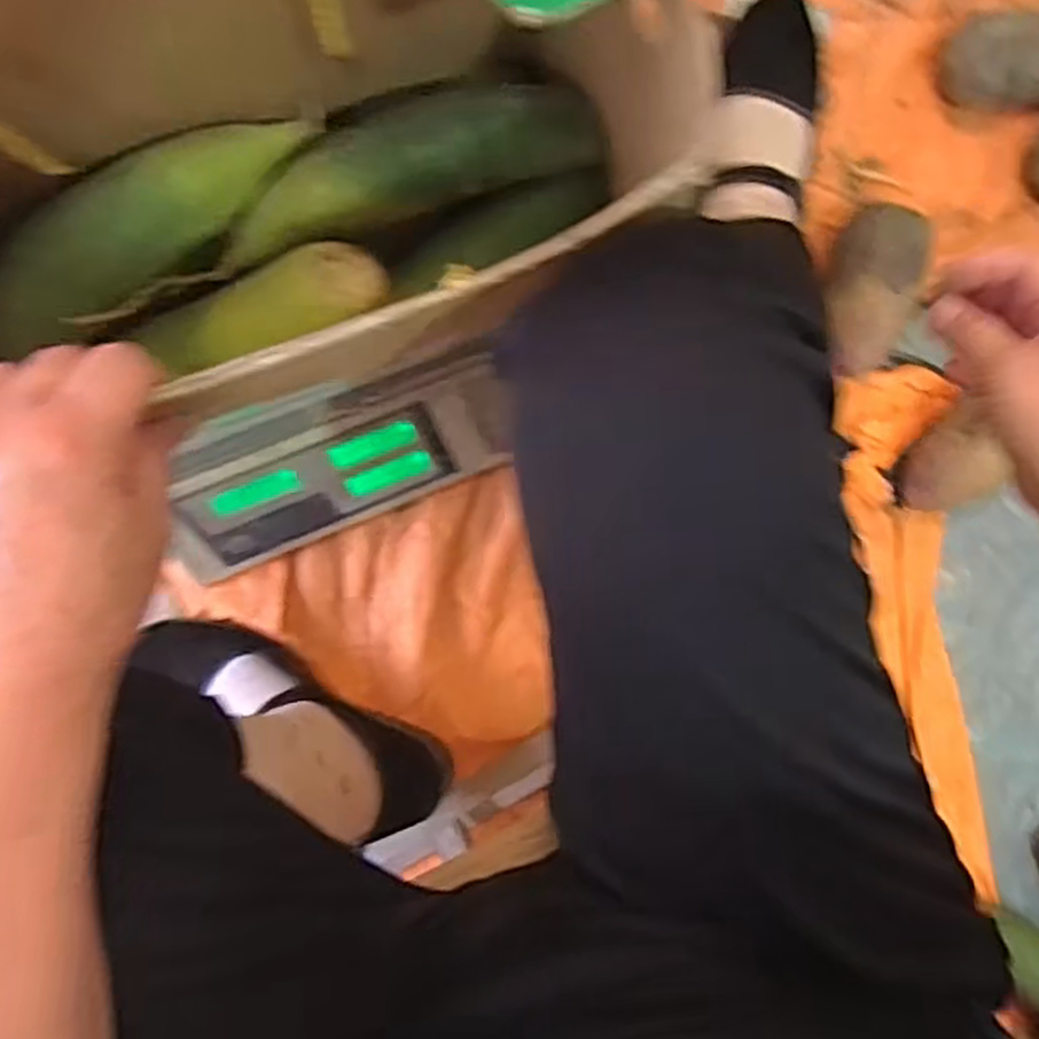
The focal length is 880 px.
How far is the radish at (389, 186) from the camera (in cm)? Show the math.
Opposite edges: (224, 250), (602, 134)
Real span ≈ 21.0 cm
Span in pixels = √((602 − 224)² + (250 − 134)²) = 395 px
Distance from the camera = focal length × real span / span in pixels = 880 × 21.0 / 395 = 46.8 cm
